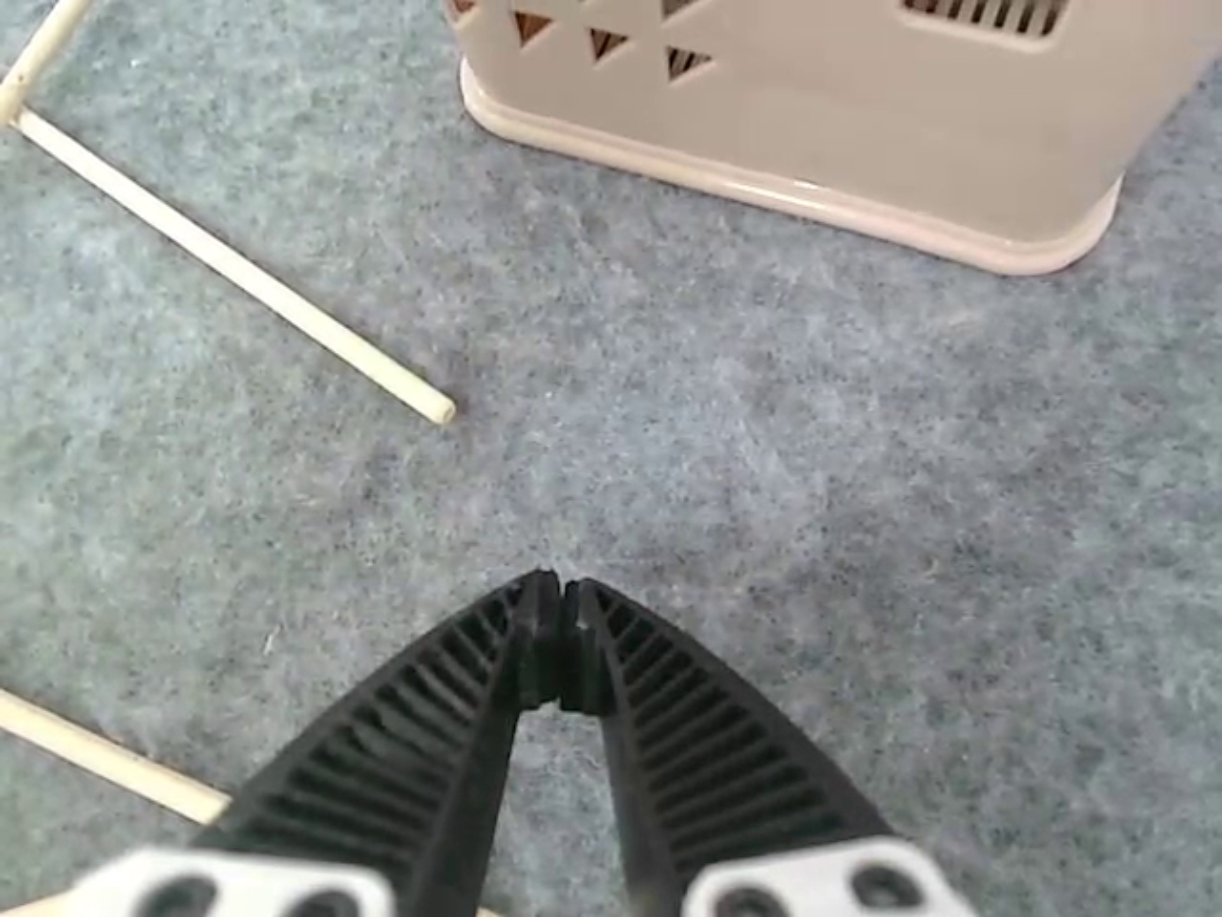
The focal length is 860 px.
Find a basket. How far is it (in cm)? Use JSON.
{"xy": [802, 106], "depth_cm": 16.0}
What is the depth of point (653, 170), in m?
0.189
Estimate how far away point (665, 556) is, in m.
0.163
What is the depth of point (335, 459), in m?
0.176
